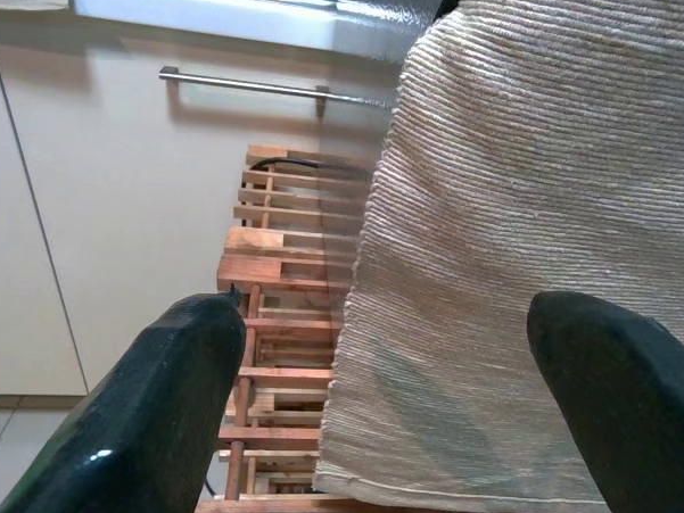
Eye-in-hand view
From the camera's viewpoint, the farther of pixel [117, 91] and pixel [571, 348] is pixel [117, 91].
The estimated depth of pixel [25, 67] from the camera is 49.6 cm.
Given pixel [637, 496] and pixel [264, 13], the farther one from the lens is pixel [264, 13].
From where the picture was taken, pixel [550, 21] is about 9.6 cm away.
